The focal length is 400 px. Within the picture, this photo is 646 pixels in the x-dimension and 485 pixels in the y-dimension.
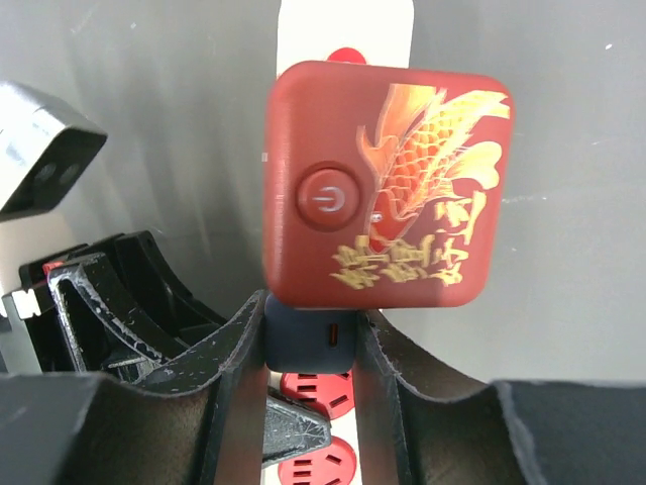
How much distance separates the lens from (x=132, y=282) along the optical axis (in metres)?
0.183

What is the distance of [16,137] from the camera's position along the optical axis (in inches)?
5.03

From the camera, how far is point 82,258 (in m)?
0.136

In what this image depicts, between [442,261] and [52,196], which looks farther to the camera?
[52,196]

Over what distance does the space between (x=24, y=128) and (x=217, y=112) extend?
0.307 feet

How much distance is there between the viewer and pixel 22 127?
0.128 meters

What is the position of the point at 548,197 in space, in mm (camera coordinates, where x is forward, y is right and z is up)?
(194, 112, 24)

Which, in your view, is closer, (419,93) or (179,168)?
(419,93)

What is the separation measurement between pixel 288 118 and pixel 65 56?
0.191 metres

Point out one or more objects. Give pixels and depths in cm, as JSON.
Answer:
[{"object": "plug", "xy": [310, 344], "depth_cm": 9.5}]

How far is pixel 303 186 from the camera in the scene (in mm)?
92

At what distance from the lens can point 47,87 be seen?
21.4 cm

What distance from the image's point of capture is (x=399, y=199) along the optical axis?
0.095 m

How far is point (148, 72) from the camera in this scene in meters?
0.206

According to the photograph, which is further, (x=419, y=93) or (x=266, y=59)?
(x=266, y=59)

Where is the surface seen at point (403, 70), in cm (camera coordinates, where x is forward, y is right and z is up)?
(8.9, 1.8, 4.0)

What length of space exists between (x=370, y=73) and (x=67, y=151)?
11.8 cm

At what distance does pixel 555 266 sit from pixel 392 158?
0.151 m
